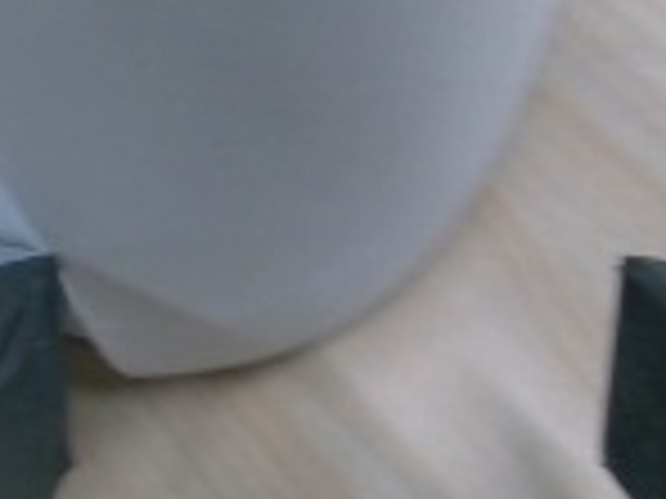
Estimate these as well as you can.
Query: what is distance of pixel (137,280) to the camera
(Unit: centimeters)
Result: 10.5 centimeters
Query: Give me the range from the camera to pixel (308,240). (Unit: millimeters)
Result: 128 millimeters
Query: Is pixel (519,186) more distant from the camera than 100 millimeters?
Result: yes
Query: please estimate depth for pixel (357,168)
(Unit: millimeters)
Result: 125 millimeters
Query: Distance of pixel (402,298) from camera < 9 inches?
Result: yes
